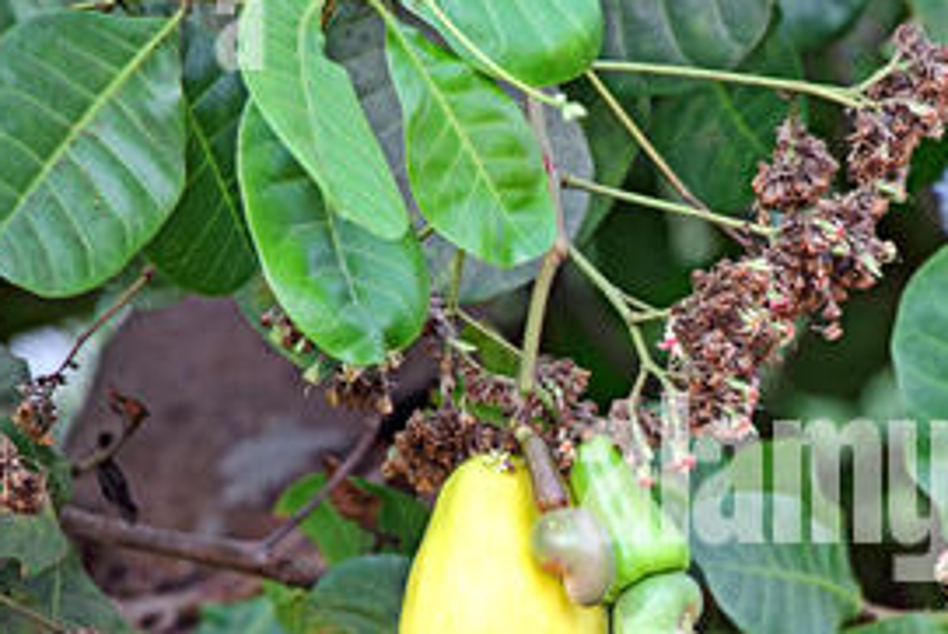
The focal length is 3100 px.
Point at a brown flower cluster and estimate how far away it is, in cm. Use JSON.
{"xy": [806, 239], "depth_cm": 81.1}
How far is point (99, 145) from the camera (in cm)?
83.0
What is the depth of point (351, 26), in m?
0.894
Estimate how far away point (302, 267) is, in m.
0.810
